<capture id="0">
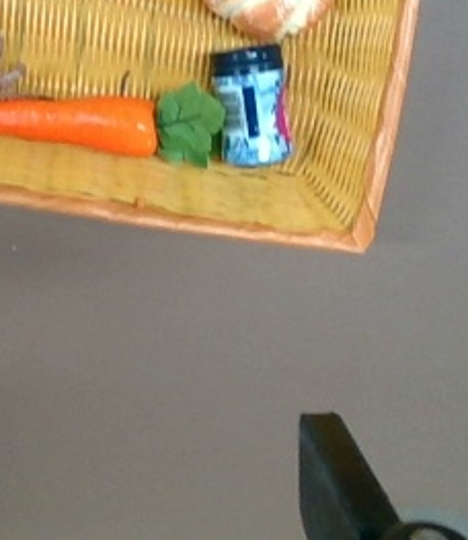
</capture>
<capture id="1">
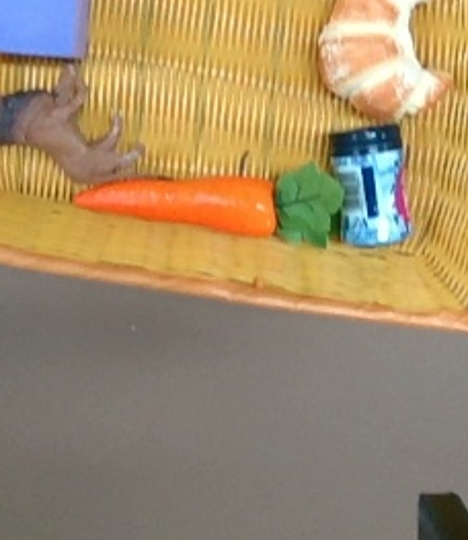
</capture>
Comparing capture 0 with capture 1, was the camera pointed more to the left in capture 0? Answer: no
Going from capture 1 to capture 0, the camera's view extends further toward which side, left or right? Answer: right
